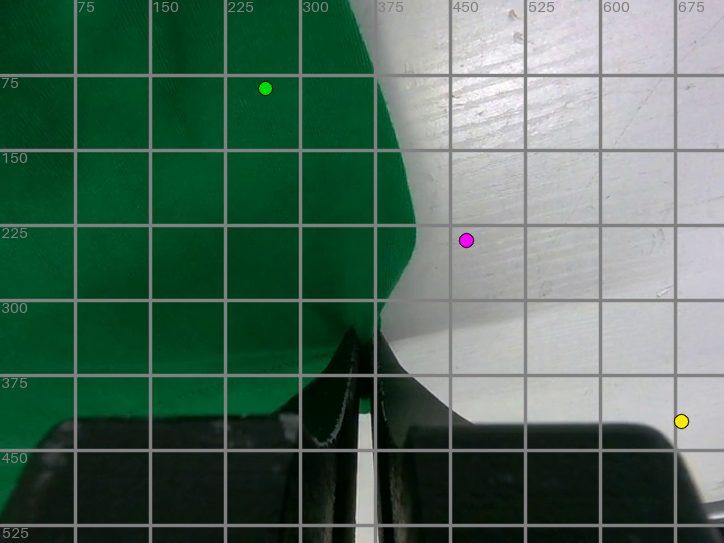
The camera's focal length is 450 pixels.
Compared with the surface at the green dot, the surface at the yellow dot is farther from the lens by 77 mm.
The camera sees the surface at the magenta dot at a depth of 131 mm.
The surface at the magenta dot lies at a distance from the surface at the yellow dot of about 133 mm.
